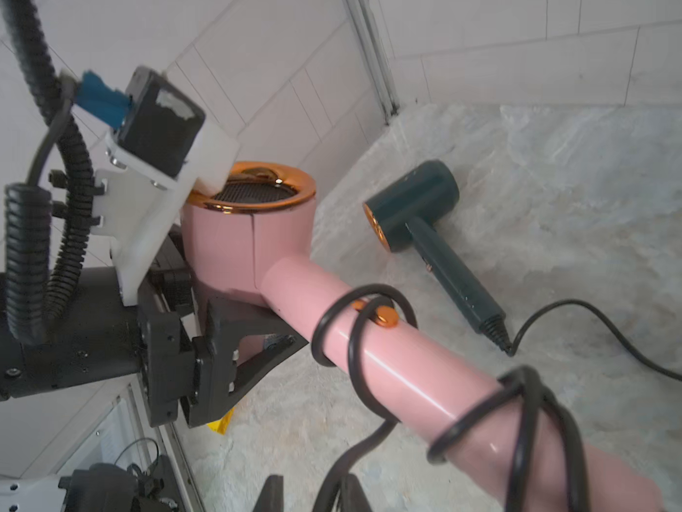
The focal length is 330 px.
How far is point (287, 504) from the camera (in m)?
0.375
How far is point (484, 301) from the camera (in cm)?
34.4
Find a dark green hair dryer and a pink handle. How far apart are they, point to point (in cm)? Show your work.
Dark green hair dryer: pixel (403, 211), depth ≈ 43.9 cm
Pink handle: pixel (423, 382), depth ≈ 13.1 cm
Offset across the image ≈ 16.3 cm
Depth offset = 43.9 − 13.1 = 30.8 cm
Straight-line distance = √(offset across the image² + depth offset²) = √(16.3² + 30.8²) = 34.8 cm
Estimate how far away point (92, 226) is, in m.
0.155
